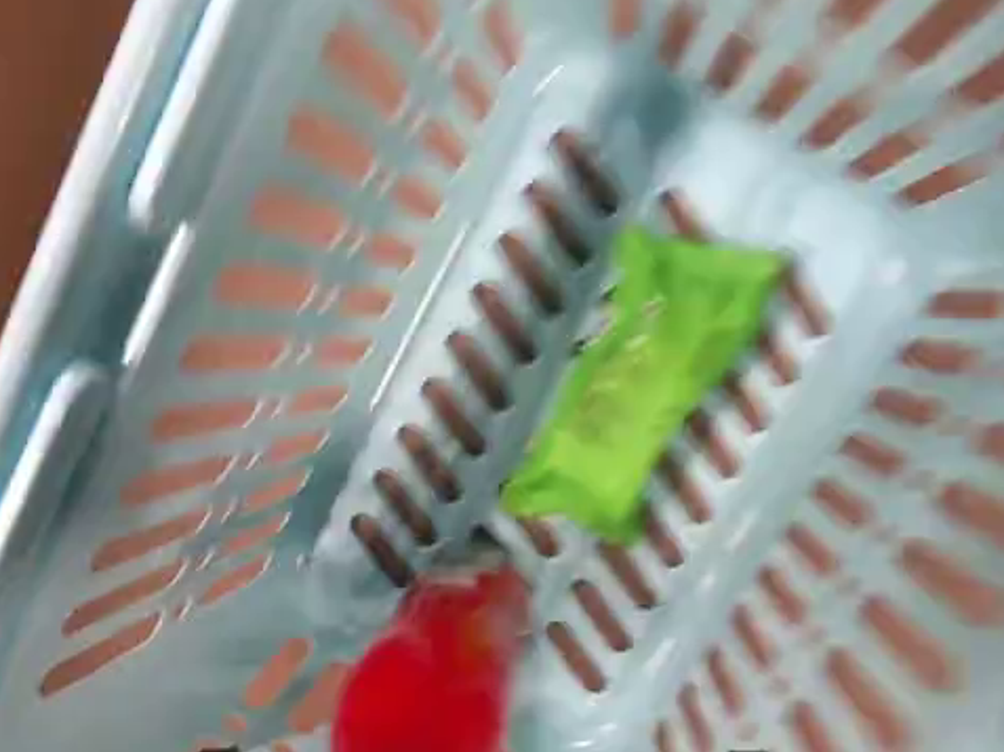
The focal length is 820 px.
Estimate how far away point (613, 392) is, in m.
0.296
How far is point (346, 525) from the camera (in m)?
0.347
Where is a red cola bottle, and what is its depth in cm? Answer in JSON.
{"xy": [409, 706], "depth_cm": 21.3}
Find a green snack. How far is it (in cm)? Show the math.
Position in the image: (643, 376)
Opposite edges: (578, 525), (710, 241)
Apparent size = sqrt((710 - 578)^2 + (525 - 241)^2) = 313 px
True size: about 11.6 cm
Distance = focal length * true size / apparent size = 820 * 11.6 / 313 = 30.4 cm
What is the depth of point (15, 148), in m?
0.332
